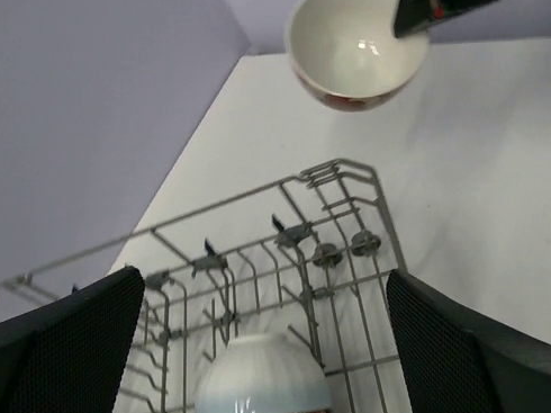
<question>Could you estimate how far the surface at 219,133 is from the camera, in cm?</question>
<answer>76.4 cm</answer>
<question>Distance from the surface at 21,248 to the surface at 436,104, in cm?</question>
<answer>58.6 cm</answer>
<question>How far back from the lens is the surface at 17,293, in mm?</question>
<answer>555 mm</answer>
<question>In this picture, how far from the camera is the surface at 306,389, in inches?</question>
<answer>13.2 in</answer>
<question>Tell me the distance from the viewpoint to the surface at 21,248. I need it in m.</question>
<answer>0.579 m</answer>
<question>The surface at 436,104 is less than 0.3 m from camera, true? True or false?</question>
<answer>false</answer>
